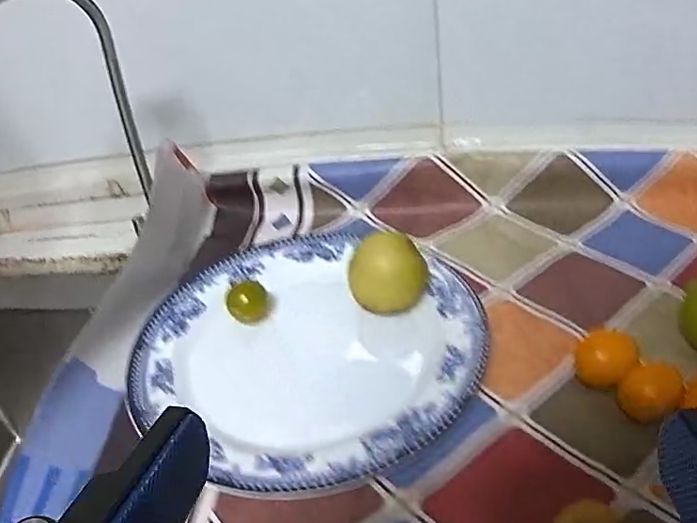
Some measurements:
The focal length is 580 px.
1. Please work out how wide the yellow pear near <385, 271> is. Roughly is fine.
Around 5 cm, I'd say.
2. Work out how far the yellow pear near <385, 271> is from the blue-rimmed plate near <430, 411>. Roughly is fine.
Around 9 cm.
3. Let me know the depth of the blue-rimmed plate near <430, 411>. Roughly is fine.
It's roughly 29 cm from the lens.
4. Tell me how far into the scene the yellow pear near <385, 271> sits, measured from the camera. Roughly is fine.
The camera is 34 cm from the yellow pear near <385, 271>.
